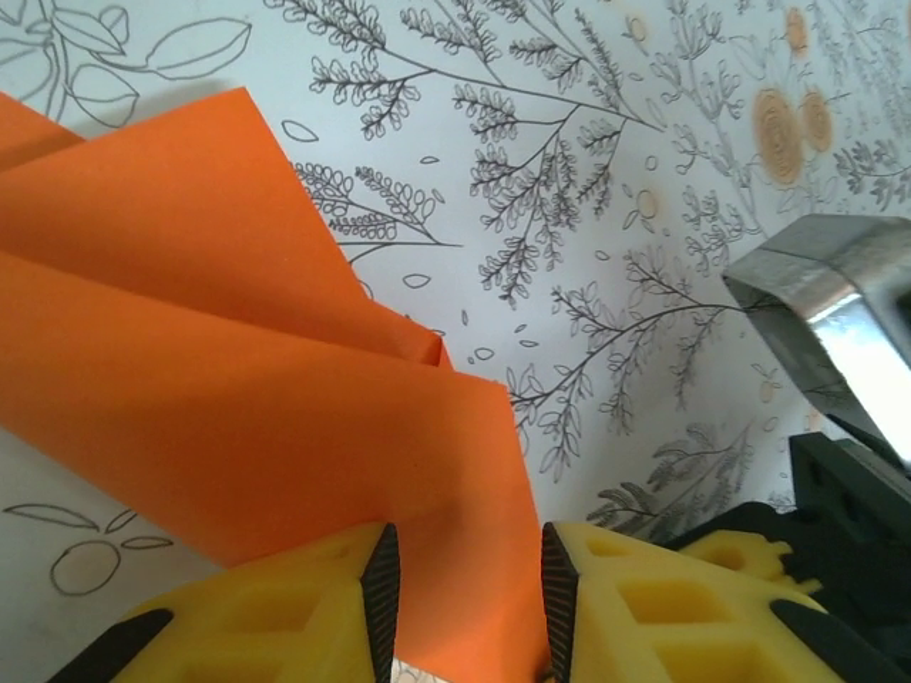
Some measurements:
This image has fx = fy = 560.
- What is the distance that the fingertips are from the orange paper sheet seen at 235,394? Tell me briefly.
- About 4.6 cm.
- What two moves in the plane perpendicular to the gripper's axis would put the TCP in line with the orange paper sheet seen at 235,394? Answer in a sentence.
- Shift 3.8 cm to the left and 2.6 cm up.
